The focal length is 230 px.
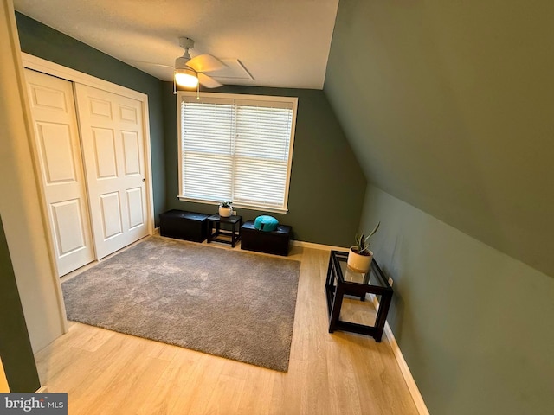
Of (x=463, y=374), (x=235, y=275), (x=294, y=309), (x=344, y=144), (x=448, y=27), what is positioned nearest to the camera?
(x=448, y=27)

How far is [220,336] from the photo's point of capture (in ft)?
6.09

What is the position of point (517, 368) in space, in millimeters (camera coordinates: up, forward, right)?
(-606, 874, 901)

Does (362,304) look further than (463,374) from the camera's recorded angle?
Yes

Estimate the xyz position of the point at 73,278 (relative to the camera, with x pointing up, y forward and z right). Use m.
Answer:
(-0.74, 2.42, -2.12)

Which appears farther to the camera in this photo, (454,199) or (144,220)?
(144,220)

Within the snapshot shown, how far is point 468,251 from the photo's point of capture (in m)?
1.23

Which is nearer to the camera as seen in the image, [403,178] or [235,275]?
[403,178]

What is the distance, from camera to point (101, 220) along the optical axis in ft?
9.34

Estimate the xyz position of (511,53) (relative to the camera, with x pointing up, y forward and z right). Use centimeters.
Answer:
(34, 51, 51)

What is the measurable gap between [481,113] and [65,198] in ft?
10.8

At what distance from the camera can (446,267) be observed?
54.6 inches

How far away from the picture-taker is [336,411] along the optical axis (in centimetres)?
139

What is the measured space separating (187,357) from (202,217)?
2254 millimetres

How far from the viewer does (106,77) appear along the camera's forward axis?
104 inches

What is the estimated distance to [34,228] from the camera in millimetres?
1527

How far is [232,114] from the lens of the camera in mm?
3527

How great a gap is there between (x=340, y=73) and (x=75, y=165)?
2809 mm

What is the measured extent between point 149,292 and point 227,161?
218 centimetres

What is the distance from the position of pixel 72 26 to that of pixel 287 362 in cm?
329

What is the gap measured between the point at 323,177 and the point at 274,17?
2.21m

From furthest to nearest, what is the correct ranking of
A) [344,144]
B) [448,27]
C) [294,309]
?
1. [344,144]
2. [294,309]
3. [448,27]

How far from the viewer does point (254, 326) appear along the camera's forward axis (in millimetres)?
1996
